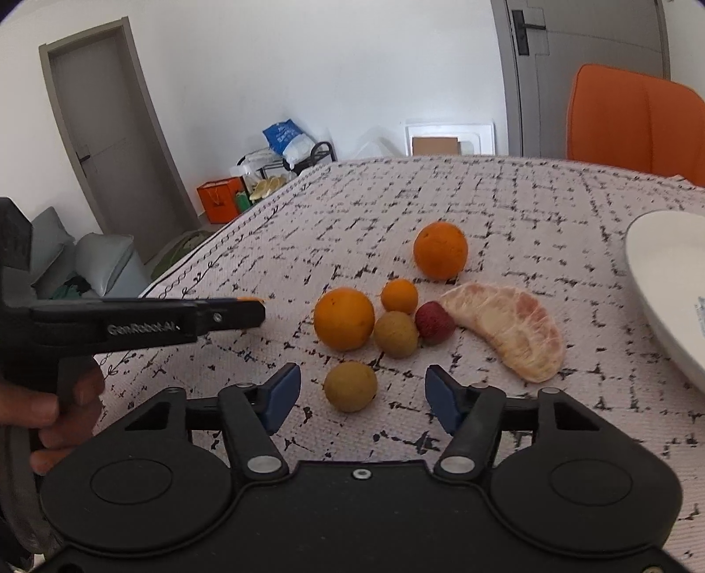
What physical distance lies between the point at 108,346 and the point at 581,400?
225 mm

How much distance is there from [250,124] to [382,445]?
89.95 inches

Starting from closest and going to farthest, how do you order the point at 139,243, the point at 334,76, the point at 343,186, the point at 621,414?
the point at 621,414
the point at 343,186
the point at 334,76
the point at 139,243

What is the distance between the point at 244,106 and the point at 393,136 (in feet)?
3.443

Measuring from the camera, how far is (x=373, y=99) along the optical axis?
155.0 cm

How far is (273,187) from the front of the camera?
190.4 centimetres

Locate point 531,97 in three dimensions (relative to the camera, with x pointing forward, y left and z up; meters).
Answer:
(1.190, -0.790, 0.904)

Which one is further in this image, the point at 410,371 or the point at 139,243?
the point at 139,243

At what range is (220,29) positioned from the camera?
1484 mm

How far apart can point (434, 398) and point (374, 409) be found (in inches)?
2.42

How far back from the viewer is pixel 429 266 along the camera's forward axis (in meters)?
0.227

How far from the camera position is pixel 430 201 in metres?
0.333

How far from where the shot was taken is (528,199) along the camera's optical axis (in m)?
0.299

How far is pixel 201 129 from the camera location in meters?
2.092

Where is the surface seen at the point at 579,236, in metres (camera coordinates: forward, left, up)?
(0.234, -0.186, 0.047)

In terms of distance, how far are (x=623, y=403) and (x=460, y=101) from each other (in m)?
1.636

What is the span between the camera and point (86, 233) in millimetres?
1678

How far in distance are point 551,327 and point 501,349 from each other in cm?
3.1

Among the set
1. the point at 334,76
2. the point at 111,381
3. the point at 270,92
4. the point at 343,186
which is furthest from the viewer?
the point at 270,92

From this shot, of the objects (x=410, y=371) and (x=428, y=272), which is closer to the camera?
(x=410, y=371)

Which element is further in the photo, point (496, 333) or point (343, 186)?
point (343, 186)

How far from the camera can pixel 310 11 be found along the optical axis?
4.246ft

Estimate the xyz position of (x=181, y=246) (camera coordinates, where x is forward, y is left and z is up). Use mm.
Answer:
(2310, 1433, 351)
